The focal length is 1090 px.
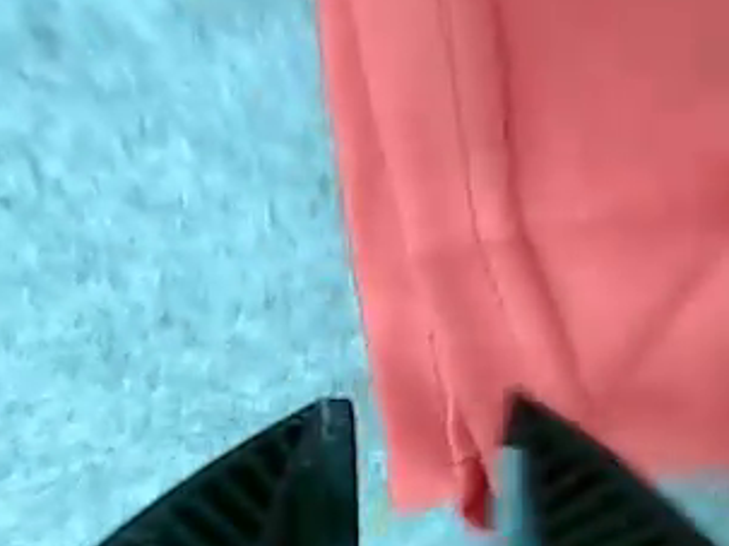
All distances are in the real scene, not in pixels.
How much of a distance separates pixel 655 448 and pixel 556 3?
7.3cm

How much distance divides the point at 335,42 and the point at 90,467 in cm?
8.9

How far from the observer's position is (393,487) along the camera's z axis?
0.625 feet

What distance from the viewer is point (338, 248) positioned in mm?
178

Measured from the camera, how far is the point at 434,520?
20.0 centimetres

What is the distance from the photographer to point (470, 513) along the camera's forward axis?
0.195 metres

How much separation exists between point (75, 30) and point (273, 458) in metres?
0.077

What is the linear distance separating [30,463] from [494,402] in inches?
3.30

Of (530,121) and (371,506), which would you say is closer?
(530,121)

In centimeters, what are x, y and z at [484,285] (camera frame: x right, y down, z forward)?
(1.8, 0.2, 16.7)

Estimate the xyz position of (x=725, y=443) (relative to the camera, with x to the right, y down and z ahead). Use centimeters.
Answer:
(5.8, 2.8, 17.6)

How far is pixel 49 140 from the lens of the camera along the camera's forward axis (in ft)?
0.559

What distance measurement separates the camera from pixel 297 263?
7.04 inches

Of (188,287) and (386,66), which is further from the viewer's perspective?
(188,287)

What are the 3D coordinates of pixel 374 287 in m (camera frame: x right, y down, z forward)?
(0.002, 0.002, 0.174)

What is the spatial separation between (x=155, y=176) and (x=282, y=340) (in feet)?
0.114

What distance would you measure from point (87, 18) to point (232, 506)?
8.4 centimetres

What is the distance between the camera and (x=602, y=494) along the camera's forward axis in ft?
0.360

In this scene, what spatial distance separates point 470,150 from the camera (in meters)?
0.159

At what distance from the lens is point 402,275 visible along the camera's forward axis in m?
0.170
